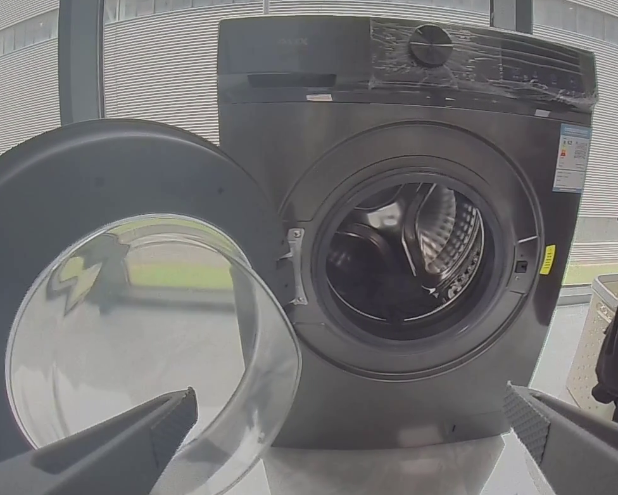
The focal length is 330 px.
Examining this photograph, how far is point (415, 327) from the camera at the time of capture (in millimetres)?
597

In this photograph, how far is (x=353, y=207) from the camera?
1.557ft

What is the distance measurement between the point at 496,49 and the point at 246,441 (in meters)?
0.61

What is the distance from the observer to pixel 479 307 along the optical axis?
20.74 inches

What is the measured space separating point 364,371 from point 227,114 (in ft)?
1.61

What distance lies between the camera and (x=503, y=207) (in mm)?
462

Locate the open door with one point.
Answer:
(104, 297)

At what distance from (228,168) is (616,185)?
4.971 feet

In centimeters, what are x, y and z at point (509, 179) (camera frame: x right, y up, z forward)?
(30.6, 10.2, 44.1)

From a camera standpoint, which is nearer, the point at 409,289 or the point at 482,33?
the point at 482,33

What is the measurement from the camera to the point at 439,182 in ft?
1.48

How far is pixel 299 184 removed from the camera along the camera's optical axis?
18.51 inches

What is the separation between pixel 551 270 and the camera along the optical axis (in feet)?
1.59

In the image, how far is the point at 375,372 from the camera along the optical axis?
1.915 ft

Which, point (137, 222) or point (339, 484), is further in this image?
point (339, 484)

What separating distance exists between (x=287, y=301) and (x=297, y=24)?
0.39 meters

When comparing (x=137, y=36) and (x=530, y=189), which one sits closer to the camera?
(x=530, y=189)

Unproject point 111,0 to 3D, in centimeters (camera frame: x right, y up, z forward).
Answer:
(-75.9, 88.9, 92.7)
